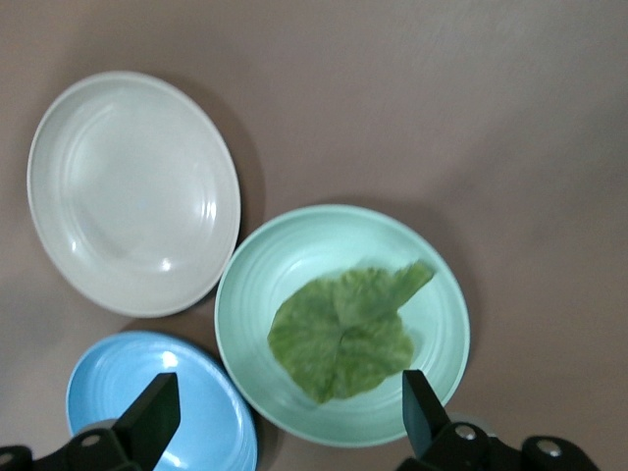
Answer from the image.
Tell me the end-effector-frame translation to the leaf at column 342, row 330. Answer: right 3.2 cm, down 2.4 cm, forward 12.0 cm
